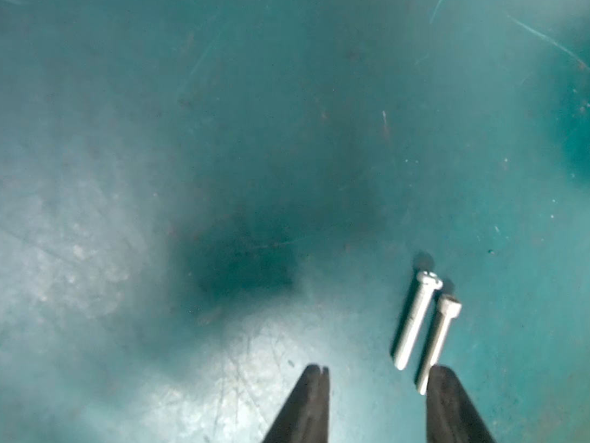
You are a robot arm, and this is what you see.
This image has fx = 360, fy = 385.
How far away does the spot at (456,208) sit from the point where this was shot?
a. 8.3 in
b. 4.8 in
b.
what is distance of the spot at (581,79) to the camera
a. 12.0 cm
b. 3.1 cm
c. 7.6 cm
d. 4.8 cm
a.
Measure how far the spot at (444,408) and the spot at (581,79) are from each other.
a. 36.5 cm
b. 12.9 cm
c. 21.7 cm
b.
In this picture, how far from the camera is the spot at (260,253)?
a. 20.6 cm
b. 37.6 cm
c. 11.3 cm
c.
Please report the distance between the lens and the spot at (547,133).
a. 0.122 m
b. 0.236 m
a.
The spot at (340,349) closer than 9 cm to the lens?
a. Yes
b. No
b.
